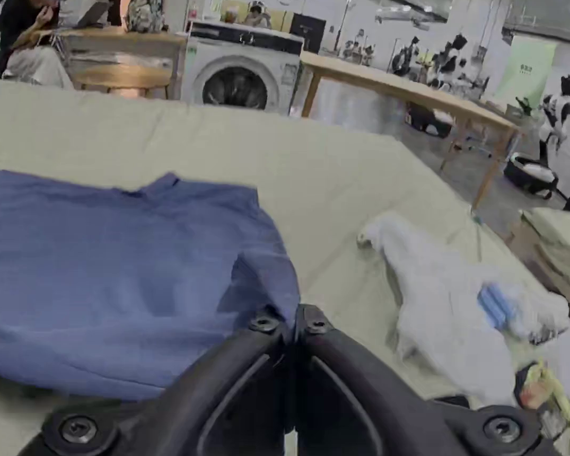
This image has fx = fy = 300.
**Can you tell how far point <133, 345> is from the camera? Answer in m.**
0.287

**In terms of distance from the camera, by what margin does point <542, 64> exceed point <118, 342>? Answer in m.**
2.656

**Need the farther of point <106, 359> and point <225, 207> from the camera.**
point <225, 207>

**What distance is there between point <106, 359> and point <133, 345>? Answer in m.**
0.033

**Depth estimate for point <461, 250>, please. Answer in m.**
0.562

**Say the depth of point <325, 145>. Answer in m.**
0.867

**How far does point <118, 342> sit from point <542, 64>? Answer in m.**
5.439

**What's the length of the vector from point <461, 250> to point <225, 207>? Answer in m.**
0.478

